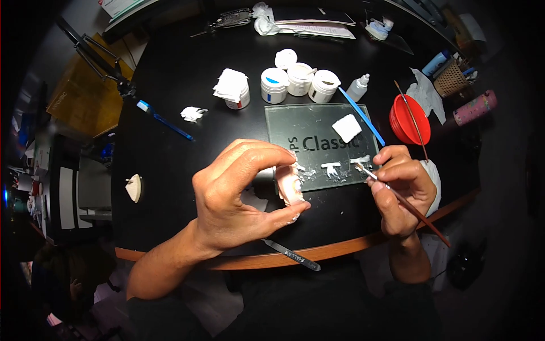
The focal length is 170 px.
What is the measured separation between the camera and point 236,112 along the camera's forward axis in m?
0.291

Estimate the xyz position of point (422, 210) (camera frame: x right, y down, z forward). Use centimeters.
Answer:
(17.2, 3.9, 13.9)

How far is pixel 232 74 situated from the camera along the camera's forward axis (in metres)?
0.235

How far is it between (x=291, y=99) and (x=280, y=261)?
285 millimetres

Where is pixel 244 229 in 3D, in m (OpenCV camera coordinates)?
(-0.026, 0.051, 0.162)

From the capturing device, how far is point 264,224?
6.70 inches

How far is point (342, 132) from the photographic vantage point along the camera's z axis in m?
0.275

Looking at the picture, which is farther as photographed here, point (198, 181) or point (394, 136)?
point (394, 136)

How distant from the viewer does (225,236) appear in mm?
159

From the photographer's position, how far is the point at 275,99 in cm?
27.4

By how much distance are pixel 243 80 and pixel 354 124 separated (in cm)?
20.2

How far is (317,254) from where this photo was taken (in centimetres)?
25.4

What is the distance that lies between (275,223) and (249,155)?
82mm

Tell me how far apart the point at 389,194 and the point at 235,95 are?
23.9cm

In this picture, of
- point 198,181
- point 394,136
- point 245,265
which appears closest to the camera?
point 198,181

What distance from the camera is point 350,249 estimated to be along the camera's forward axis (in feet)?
0.833

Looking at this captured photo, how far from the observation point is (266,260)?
0.251 m

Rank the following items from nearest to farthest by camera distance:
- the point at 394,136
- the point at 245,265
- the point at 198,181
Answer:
the point at 198,181 → the point at 245,265 → the point at 394,136

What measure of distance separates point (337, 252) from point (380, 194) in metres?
0.144

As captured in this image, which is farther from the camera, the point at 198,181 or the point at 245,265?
the point at 245,265

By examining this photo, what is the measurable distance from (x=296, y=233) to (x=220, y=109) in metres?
0.254

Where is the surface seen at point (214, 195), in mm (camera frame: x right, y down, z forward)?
(-44, 15, 131)

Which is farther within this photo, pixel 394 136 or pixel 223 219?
pixel 394 136
